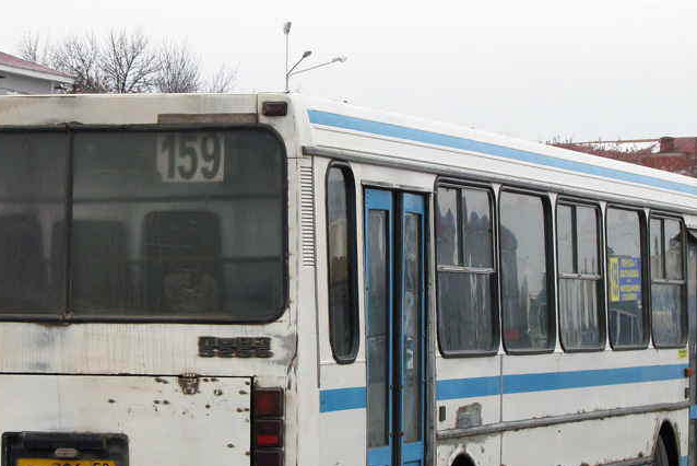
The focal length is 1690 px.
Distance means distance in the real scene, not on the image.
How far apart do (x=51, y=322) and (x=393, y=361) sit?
1.76m

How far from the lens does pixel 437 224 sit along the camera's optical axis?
9.05 meters

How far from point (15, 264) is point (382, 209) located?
1.83 meters

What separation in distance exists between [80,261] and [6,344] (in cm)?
51

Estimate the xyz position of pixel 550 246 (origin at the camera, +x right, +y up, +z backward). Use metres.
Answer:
(1.27, -0.09, -10.66)

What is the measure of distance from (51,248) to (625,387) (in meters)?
5.45

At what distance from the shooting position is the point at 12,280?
25.7ft

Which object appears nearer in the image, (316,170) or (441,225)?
(316,170)

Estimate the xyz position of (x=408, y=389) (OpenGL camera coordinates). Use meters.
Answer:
(0.30, -0.80, -8.57)

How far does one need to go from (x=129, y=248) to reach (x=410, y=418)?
1795 mm

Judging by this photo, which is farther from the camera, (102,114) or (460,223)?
(460,223)

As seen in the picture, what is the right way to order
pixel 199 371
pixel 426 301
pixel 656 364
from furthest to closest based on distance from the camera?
pixel 656 364
pixel 426 301
pixel 199 371

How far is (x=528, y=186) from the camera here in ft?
33.9

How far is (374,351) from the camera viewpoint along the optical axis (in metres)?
8.20

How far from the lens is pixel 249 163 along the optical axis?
25.1ft

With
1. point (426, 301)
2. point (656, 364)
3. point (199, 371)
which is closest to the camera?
point (199, 371)

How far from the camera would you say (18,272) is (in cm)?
783

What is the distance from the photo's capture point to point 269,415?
7.38 metres

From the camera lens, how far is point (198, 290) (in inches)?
299

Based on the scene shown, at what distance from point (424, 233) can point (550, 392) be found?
2.13 m

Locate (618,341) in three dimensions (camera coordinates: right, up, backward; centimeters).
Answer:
(189, -76, -1189)

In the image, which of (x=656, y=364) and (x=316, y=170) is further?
(x=656, y=364)

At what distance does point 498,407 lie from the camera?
32.0 feet
